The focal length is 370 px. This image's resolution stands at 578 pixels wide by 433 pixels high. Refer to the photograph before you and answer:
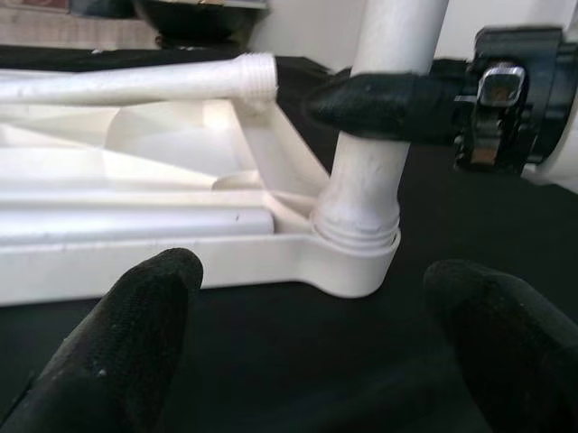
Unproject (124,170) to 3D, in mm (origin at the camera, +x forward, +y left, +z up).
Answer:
(261, 119, 34)

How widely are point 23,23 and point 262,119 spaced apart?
1005 mm

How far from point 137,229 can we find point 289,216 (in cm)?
8.8

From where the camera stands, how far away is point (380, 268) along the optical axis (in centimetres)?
21.9

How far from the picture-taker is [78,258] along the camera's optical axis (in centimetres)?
19.3

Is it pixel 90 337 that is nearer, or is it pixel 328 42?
pixel 90 337

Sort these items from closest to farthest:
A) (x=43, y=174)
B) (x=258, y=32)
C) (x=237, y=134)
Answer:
(x=43, y=174), (x=237, y=134), (x=258, y=32)

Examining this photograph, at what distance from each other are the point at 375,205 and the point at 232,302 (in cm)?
10.0

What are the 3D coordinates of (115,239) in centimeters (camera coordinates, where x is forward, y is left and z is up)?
(20.6, 9.9, -1.2)

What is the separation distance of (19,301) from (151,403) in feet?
0.59

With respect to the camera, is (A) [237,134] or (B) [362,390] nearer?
(B) [362,390]

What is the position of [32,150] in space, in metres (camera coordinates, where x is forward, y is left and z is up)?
(0.264, 0.187, 0.050)

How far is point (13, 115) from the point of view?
1.079 feet

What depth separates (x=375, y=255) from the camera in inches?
8.26

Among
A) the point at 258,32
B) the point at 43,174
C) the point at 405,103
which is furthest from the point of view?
the point at 258,32

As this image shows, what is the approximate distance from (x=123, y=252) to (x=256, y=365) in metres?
0.09

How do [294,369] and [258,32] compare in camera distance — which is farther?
[258,32]

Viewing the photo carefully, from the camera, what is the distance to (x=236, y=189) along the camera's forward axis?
24.5 cm

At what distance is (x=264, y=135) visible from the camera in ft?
1.30

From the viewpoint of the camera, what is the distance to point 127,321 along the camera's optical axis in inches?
2.52

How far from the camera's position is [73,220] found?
0.670ft

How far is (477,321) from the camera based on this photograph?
0.08 m
